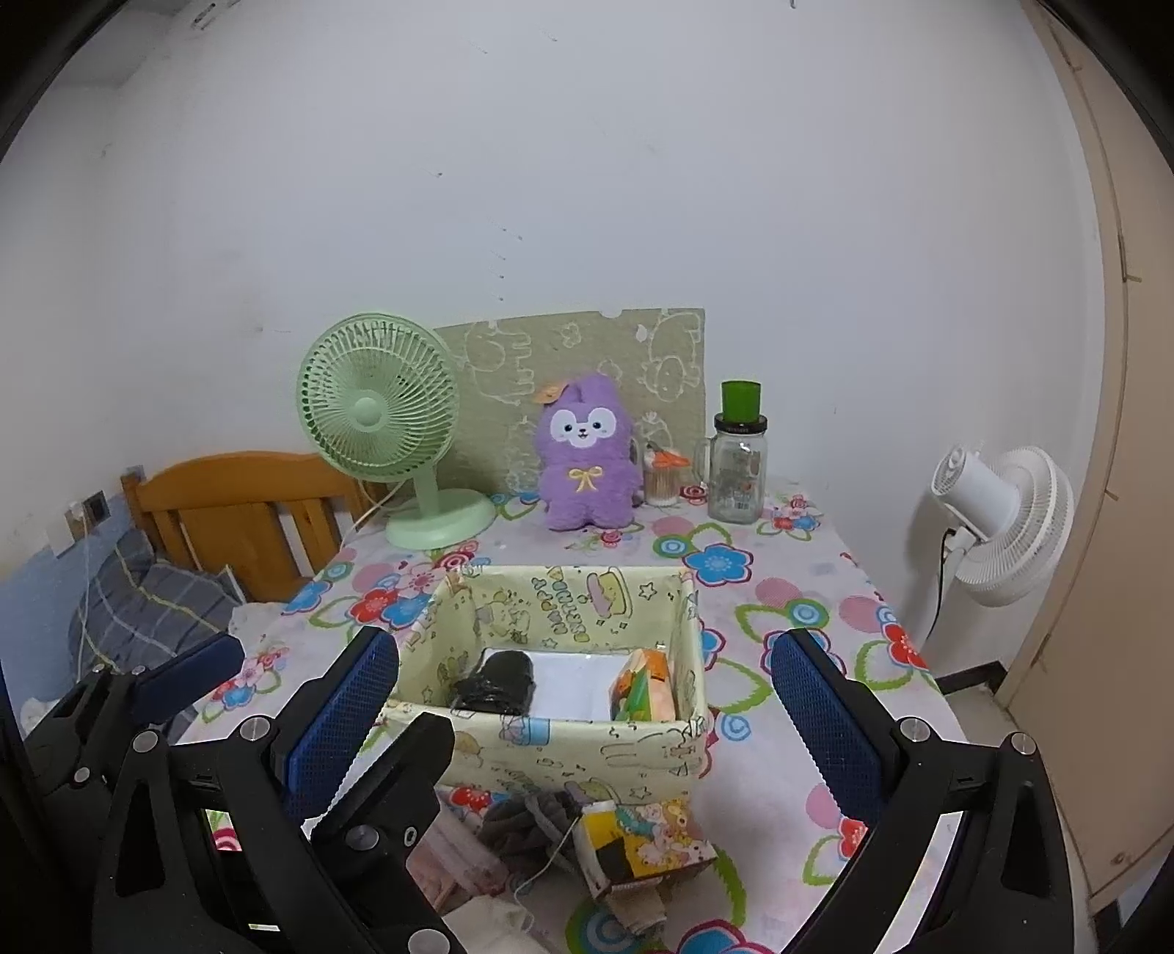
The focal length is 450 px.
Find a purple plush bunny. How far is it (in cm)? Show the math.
Position in the image: (588, 481)
Opposite edges: (539, 456), (629, 449)
Span in pixels = sqrt((629 - 539)**2 + (456 - 449)**2) = 90 px
Actual span ~ 12.3 cm
Depth = focal length * actual span / span in pixels = 450 * 12.3 / 90 = 61.5 cm
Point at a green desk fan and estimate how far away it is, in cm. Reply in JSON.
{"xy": [376, 382], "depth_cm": 46.3}
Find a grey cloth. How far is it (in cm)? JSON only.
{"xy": [523, 829], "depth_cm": 21.3}
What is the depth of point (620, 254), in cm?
58.4
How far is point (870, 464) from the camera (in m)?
0.679
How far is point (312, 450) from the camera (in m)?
0.739
